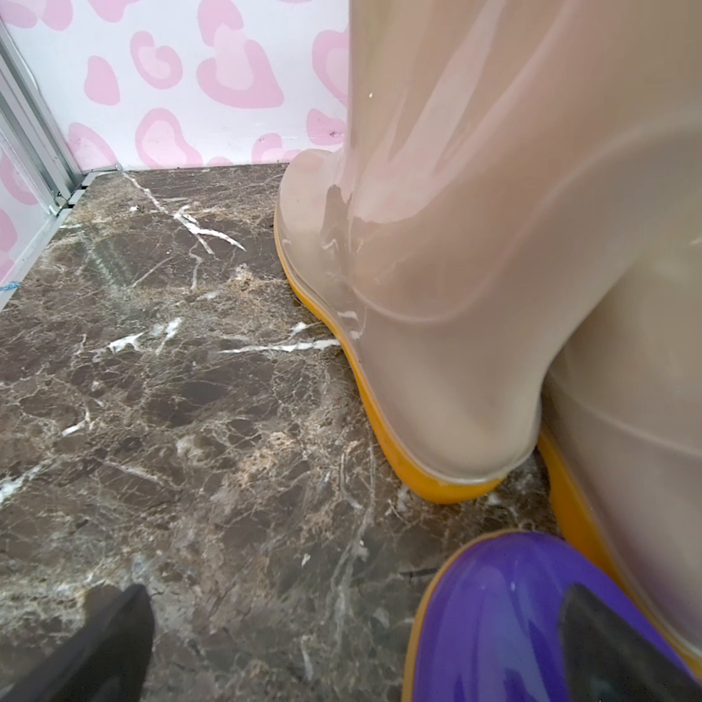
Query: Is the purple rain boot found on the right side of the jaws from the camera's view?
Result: yes
